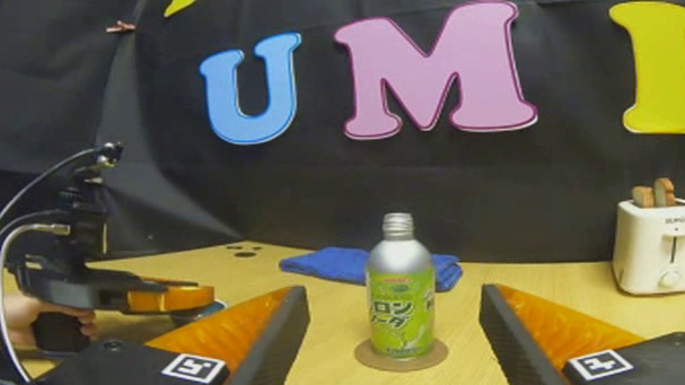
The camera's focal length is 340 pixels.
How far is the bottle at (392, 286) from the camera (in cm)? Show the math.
True size: about 6.3 cm
Endpoints: (367, 286), (435, 286)
Size in pixels = 435 - 367 = 68 px
Depth = focal length * true size / size in pixels = 340 * 6.3 / 68 = 31.5 cm
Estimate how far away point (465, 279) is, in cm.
54.2
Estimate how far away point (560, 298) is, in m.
0.431
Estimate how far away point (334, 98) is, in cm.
67.3
